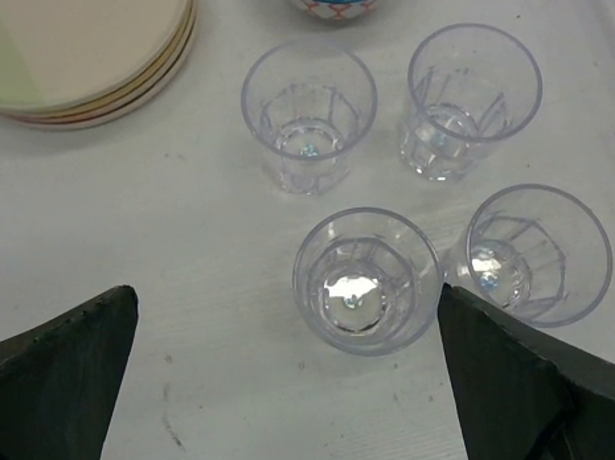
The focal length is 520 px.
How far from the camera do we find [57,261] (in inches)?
15.02

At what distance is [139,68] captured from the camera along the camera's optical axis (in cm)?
37.6

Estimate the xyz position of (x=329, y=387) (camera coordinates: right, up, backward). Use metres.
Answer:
(0.016, -0.109, -0.355)

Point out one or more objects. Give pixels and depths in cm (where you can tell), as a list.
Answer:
- plates (50, 17): 39.7 cm
- glasses (367, 279)

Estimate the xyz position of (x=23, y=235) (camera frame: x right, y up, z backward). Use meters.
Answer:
(-0.214, -0.005, -0.387)

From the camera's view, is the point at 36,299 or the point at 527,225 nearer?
the point at 527,225

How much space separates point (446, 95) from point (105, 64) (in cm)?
25.9

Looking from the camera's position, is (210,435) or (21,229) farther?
(21,229)

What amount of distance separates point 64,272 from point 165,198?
0.09m

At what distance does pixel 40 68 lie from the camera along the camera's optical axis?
1.253 ft

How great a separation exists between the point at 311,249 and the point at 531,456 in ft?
0.96

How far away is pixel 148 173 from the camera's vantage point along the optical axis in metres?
0.40

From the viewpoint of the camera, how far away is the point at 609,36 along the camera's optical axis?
43.2cm

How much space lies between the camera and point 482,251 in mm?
378

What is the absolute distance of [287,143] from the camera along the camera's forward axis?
1.327ft

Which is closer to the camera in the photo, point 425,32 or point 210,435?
point 210,435

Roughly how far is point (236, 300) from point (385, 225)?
4.83 inches

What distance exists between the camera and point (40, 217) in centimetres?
39.1
